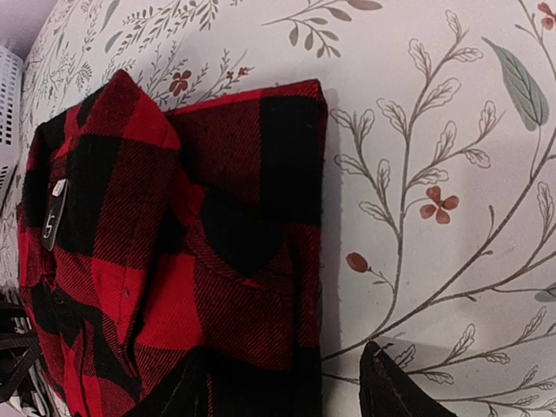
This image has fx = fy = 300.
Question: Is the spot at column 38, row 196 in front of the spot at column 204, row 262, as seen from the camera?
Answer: no

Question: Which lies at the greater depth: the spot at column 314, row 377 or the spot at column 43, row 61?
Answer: spot at column 43, row 61

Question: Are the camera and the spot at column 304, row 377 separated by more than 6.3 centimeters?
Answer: yes

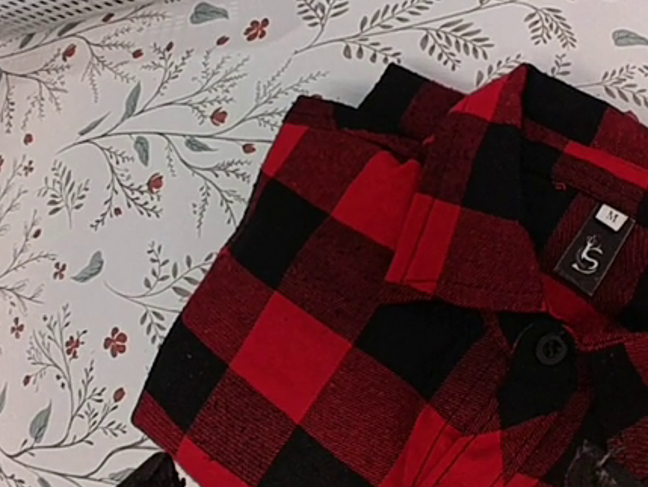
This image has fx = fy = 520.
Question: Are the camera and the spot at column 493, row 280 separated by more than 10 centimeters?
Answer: yes

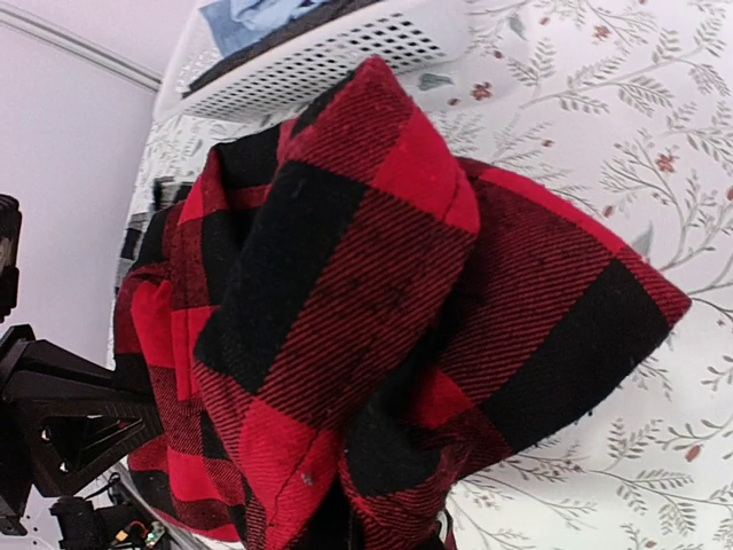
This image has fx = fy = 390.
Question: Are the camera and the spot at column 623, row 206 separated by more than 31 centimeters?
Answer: no

